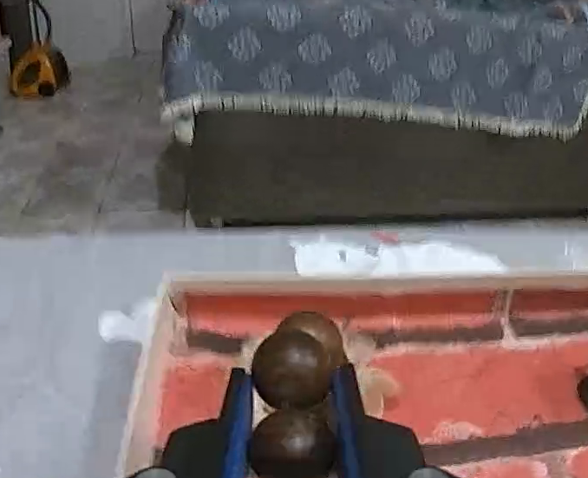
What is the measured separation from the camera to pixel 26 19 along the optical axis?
260.7 centimetres

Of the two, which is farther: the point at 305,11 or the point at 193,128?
the point at 193,128

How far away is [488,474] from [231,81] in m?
1.258

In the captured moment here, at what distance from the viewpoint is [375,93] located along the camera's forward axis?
142.0 centimetres

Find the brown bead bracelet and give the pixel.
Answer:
(292, 445)

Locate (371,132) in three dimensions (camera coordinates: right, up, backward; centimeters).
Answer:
(22.1, 30.3, -148.7)

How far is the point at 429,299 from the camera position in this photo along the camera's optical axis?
0.324 metres

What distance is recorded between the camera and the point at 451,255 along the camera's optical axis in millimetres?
383

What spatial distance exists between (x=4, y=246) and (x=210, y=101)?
1.063m

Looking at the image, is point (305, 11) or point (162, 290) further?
point (305, 11)

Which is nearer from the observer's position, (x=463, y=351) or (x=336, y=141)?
(x=463, y=351)

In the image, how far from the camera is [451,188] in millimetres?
1642

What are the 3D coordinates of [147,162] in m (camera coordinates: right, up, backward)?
(-0.590, 0.309, -2.089)

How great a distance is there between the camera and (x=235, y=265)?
14.45 inches

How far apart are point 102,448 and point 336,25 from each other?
49.88 inches

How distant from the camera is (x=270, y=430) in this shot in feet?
0.366

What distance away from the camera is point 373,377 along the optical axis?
0.268 m

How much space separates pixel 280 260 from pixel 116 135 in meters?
2.147
